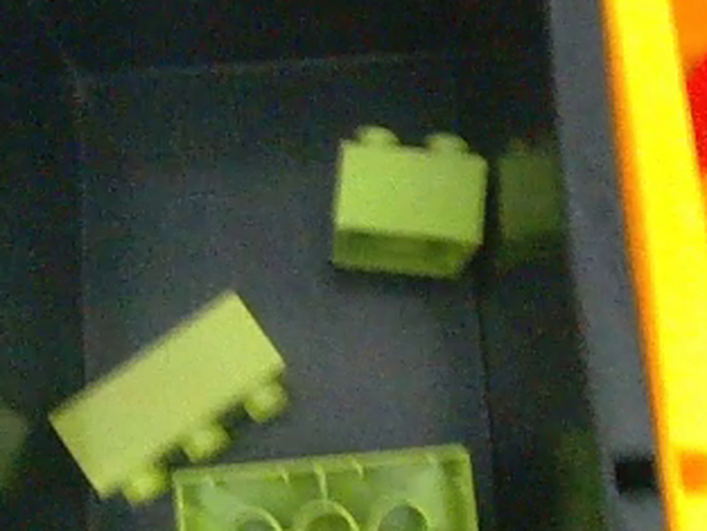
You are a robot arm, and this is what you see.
If a sideways scanning beam hits the small lime green lego @ 159,405 after the small lime green brick @ 409,206, is it travelling toward the right or left? -> Left.
If you cut the photo vertically between the small lime green brick @ 409,206 and the small lime green lego @ 159,405, would the small lime green lego @ 159,405 be on the right-hand piece? -> No.
